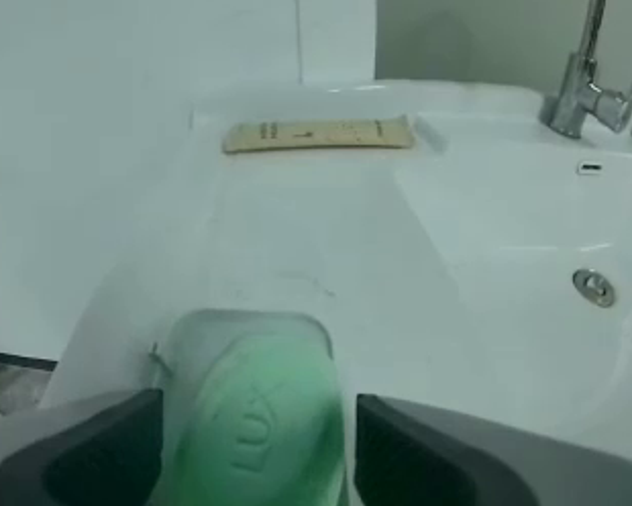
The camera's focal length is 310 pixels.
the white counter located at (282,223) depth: 23 centimeters
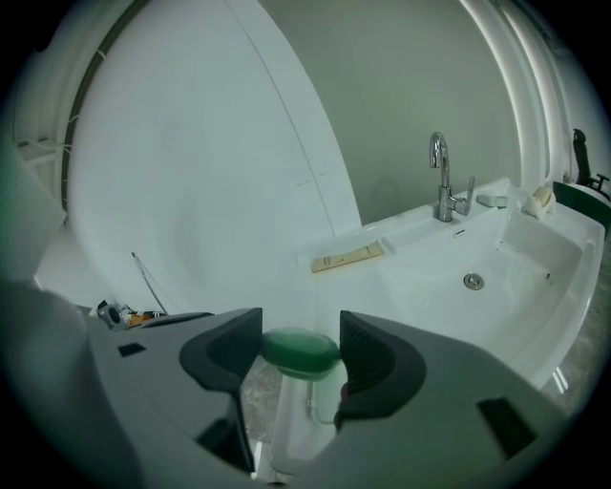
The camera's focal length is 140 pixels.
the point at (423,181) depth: 53 centimeters
